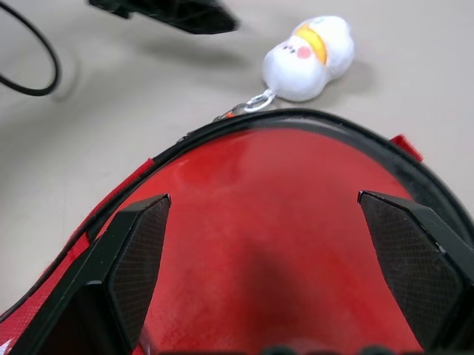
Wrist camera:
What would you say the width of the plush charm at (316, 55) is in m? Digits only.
0.042
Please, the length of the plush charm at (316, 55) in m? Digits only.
0.074
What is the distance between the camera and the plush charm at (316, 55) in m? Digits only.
0.204
